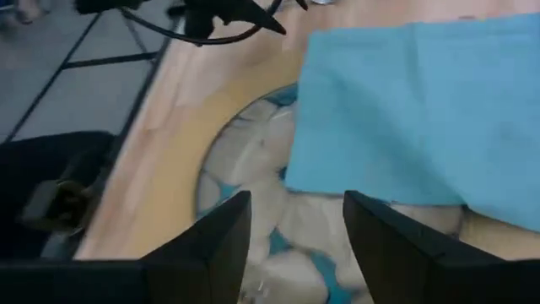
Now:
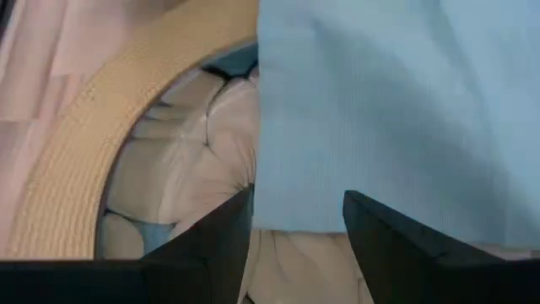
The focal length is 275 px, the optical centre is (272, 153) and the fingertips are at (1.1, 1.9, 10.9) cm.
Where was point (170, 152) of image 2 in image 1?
[240, 145]
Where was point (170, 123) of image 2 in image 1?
[243, 129]
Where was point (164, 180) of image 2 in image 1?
[235, 160]
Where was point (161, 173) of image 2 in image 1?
[234, 156]
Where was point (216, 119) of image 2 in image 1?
[269, 128]
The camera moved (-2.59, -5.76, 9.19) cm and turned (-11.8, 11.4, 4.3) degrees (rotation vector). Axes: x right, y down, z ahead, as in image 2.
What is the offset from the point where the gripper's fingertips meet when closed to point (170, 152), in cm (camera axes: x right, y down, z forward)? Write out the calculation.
Match in image 1: (240, 145)
Lens distortion: small
With the camera's turn undone = (240, 145) rotated by (11.8, -11.4, -4.3) degrees = (178, 90)
Disparity in y = 90 - 152 = -62 px
Pixels from centre = 90 - 153 = -63 px
Depth = (focal length * move down - pixels from centre * move ahead) / disparity = (275 * (-5.76) - (-63) * 9.19) / (-62) = (-1584 - (-578.97)) / (-62) = -1005.03 / (-62) = 16.2 cm
Right of the camera = (x - centre x) * depth / focal length = (170 - 272) * 16.2 / 275 = -6.0 cm
Down from the camera = (y - centre y) * depth / focal length = (152 - 153) * 16.2 / 275 = -0.1 cm
From the fingertips = (right, down, depth) - fingertips = (-6.0, -0.1, 16.2) - (1.1, 1.9, 10.9) = (-7.1, -2.0, 5.3) cm
Between the fingers? no
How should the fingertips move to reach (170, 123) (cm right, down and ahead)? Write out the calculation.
Match in image 1: (243, 129)
Lens distortion: small
With the camera's turn undone = (243, 129) rotated by (11.8, -11.4, -4.3) degrees = (179, 72)
Disparity in y = 72 - 123 = -51 px
Pixels from centre = 72 - 153 = -81 px
Depth = (focal length * move down - pixels from centre * move ahead) / disparity = (275 * (-5.76) - (-81) * 9.19) / (-51) = (-1584 - (-744.39)) / (-51) = -839.61 / (-51) = 16.5 cm
Right of the camera = (x - centre x) * depth / focal length = (170 - 272) * 16.5 / 275 = -6.1 cm
Down from the camera = (y - centre y) * depth / focal length = (123 - 153) * 16.5 / 275 = -1.8 cm
From the fingertips = (right, down, depth) - fingertips = (-6.1, -1.8, 16.5) - (1.1, 1.9, 10.9) = (-7.2, -3.7, 5.6) cm
Between the fingers? no
